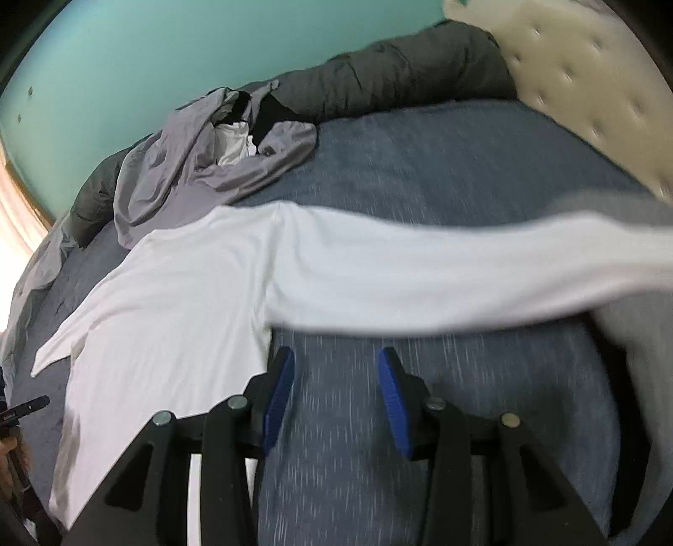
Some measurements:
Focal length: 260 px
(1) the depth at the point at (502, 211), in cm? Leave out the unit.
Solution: 23.2
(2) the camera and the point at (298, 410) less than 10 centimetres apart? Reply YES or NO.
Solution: NO.
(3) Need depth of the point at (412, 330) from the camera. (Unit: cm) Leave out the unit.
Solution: 17.5
